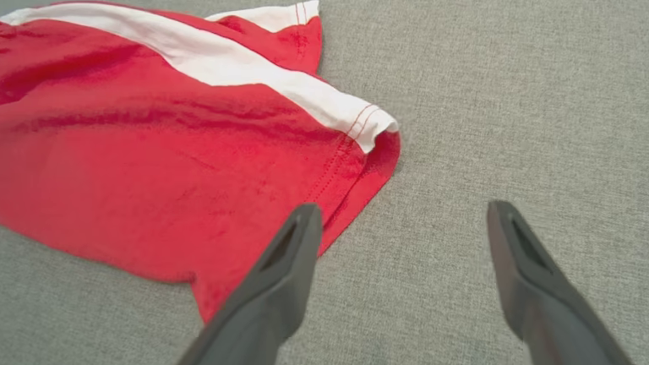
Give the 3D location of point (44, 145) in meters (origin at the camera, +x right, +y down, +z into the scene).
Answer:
(-0.161, -0.021, 0.264)

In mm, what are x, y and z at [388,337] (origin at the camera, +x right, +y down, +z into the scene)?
(32, 77, 206)

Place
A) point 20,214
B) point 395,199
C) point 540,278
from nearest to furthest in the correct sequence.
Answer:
point 540,278
point 395,199
point 20,214

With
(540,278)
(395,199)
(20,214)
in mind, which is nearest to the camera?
(540,278)

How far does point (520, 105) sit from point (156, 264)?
0.737 ft

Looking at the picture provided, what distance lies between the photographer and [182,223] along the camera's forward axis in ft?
0.78

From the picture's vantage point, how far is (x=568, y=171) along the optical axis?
21.5 centimetres

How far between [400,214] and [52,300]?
21.0 cm

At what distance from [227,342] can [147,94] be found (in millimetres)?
211

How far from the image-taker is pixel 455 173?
0.23 meters

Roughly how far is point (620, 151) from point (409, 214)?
125 millimetres

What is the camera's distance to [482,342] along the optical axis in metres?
0.19

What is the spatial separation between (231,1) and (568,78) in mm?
257

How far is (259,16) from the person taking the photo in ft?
1.01

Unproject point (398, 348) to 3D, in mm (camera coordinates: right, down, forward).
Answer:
(36, 82, 204)

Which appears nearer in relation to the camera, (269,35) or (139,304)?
(139,304)

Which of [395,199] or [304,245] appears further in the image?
[395,199]

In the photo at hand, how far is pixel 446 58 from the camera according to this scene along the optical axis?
268 millimetres

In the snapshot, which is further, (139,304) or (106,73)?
(106,73)

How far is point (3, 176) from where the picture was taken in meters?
0.27

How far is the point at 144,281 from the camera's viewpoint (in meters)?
0.25

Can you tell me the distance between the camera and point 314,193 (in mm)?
236

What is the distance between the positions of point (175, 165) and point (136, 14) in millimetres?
109
